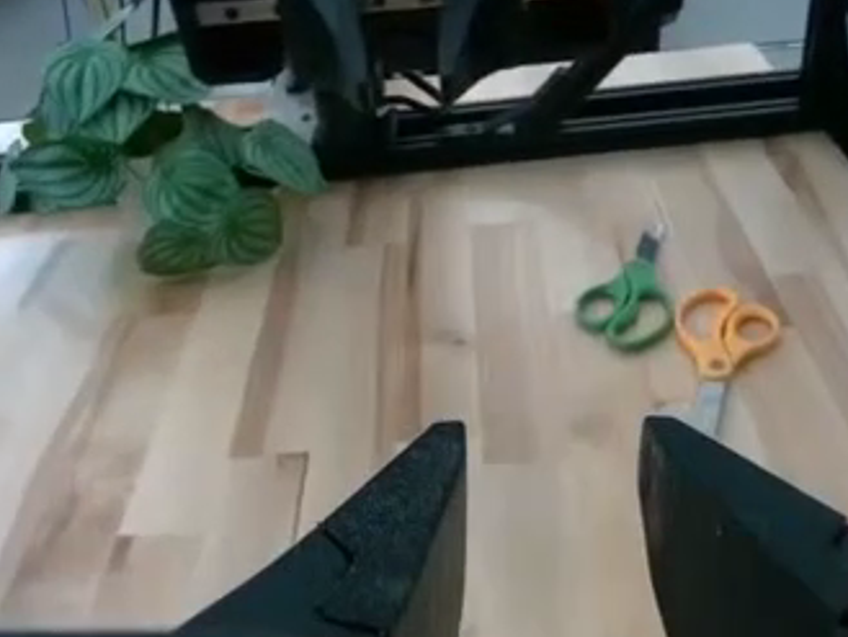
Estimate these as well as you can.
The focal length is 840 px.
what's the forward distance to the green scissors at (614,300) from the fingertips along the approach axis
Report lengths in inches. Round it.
approximately 15 inches

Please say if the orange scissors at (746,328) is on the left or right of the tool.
right

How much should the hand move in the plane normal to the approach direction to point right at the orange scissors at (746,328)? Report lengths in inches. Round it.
right: 5 inches; down: 4 inches

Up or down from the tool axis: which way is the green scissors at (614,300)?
down

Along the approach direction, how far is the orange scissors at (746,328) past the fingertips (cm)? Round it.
approximately 33 centimeters

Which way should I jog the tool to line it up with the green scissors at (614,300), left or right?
right

